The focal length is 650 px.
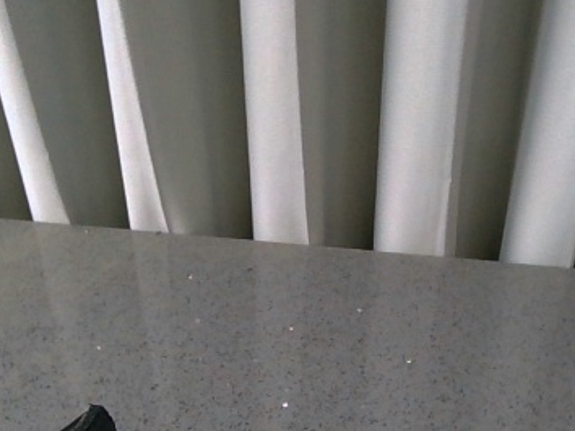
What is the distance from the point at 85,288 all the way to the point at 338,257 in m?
0.249

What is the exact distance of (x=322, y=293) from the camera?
23.57 inches

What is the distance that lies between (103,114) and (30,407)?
1.114ft

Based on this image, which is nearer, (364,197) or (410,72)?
(410,72)

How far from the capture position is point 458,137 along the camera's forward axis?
602 mm

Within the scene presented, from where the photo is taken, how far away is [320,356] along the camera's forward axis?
1.668ft

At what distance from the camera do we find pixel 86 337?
1.770 ft

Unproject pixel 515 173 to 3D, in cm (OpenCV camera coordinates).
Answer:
(22.3, -4.1, 63.3)

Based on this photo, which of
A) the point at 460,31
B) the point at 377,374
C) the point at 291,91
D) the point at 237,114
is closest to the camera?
the point at 377,374

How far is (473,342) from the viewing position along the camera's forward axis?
1.725ft

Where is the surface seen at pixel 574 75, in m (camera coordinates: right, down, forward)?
(0.241, -0.117, 0.550)

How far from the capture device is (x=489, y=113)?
0.607 m

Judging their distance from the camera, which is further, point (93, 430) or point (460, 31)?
point (460, 31)

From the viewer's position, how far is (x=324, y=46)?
59.3 cm

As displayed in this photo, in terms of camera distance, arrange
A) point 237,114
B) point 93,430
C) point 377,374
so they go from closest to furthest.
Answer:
point 93,430, point 377,374, point 237,114

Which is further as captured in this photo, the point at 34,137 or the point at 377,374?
the point at 34,137

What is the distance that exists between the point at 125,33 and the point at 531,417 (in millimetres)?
459

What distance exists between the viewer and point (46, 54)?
65.0 centimetres

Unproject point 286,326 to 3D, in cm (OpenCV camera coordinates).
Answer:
(-0.1, 9.5, 55.0)

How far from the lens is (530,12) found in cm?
56.7

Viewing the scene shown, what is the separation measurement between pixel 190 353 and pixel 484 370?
0.233 m

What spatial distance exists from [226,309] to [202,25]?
265 millimetres

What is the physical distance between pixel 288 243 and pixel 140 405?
280mm
